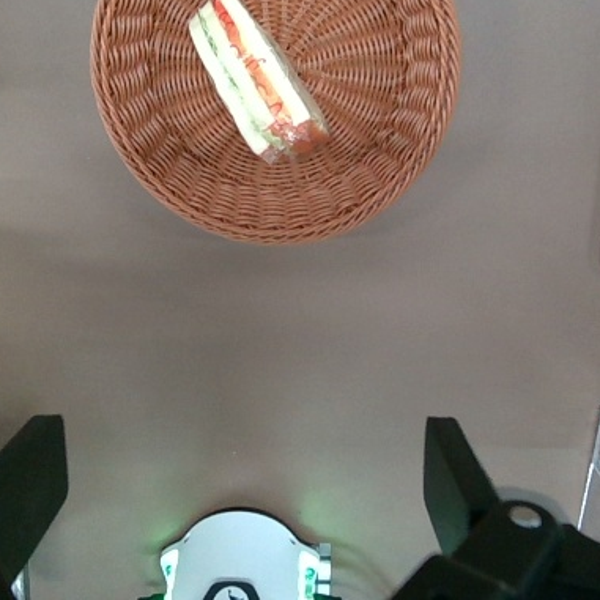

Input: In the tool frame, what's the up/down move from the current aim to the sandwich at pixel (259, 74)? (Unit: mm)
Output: 117 mm up
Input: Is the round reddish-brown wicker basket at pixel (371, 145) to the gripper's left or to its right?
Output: right
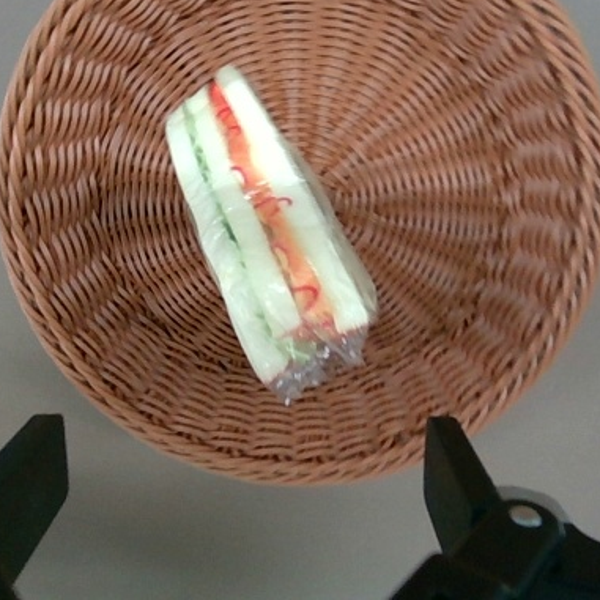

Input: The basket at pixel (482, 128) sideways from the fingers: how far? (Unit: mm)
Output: 112 mm to the right
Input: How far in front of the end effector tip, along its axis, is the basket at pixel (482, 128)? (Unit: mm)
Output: ~173 mm
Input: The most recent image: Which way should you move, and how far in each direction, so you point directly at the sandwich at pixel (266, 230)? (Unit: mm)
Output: 1 mm to the right and 38 mm up
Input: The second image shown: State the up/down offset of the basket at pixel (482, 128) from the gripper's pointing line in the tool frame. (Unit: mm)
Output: 79 mm up
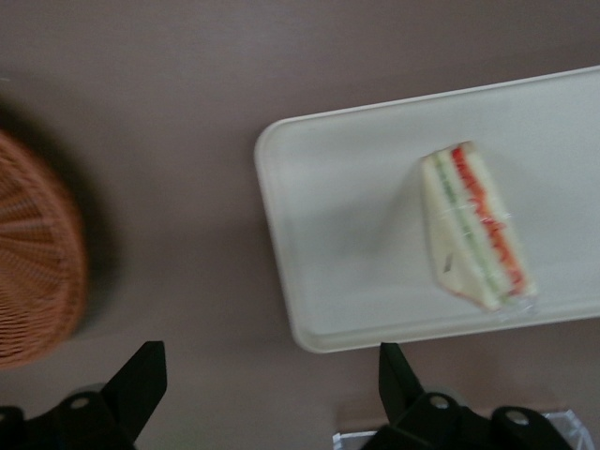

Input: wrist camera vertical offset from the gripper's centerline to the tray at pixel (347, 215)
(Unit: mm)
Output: 33 mm up
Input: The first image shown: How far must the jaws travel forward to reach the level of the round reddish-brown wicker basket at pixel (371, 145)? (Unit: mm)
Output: ~397 mm
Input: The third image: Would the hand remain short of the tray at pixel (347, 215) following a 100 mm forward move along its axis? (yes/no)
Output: yes
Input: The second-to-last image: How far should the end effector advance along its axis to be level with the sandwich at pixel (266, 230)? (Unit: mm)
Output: ~92 mm
